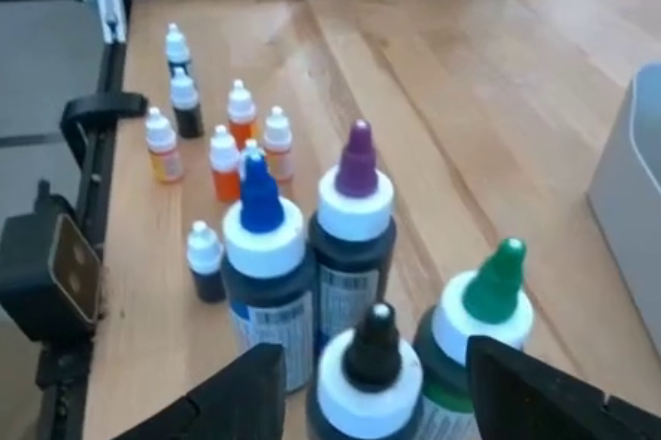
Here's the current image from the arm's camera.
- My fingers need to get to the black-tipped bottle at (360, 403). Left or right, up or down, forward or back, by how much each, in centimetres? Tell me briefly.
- Travel 0.3 cm to the left, 1.8 cm down and 0.5 cm forward.
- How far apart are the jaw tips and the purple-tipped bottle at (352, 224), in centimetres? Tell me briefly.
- Close to 7.0 cm.
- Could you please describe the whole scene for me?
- Four larger bottles with white collars and blue, purple, black and green tips stand on a wooden surface, with dark gripper fingers in the foreground. Behind them and to the left is a cluster of small white-capped bottles, some holding orange or dark contents. A black device on a dark frame is at the left edge, and part of a pale grey container shows on the right.
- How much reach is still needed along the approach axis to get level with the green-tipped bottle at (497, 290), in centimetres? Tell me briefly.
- About 2.6 cm.
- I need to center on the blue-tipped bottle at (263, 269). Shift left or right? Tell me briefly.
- Hmm, left.
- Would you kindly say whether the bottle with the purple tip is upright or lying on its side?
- It is upright.
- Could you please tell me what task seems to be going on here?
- The gripper appears to be reaching toward a group of bottles, perhaps to pick one up.
